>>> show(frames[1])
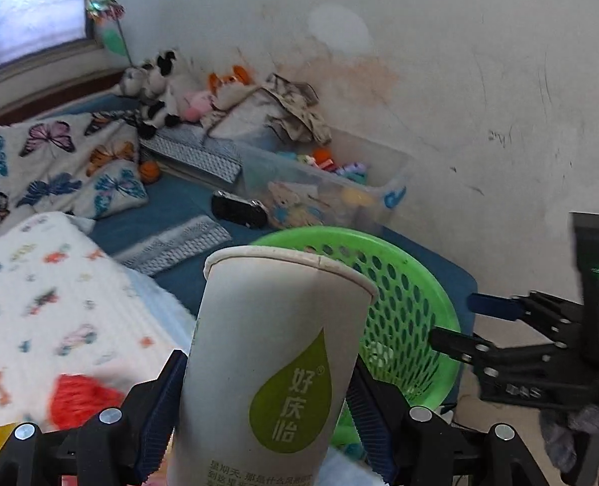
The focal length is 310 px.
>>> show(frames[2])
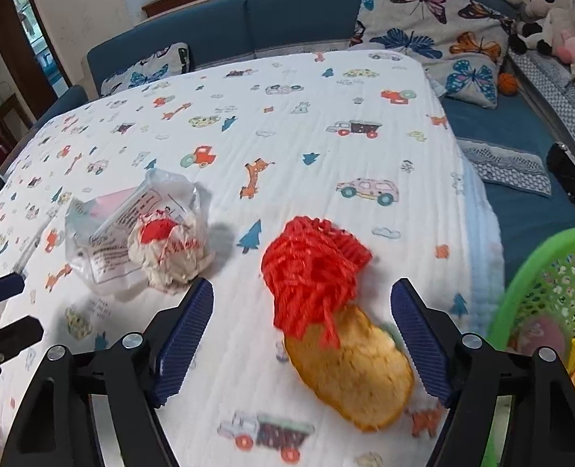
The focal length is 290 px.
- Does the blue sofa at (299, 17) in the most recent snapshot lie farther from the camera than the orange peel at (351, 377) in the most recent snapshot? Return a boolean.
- True
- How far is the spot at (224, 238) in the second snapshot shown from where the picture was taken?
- Around 9.2 inches
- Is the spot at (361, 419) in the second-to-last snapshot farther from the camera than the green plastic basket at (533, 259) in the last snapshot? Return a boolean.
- False
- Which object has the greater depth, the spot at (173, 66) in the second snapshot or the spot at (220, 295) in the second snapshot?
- The spot at (173, 66) in the second snapshot
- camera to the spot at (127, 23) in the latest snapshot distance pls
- Around 43.4 inches
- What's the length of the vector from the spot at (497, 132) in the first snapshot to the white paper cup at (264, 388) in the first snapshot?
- Around 33.8 inches
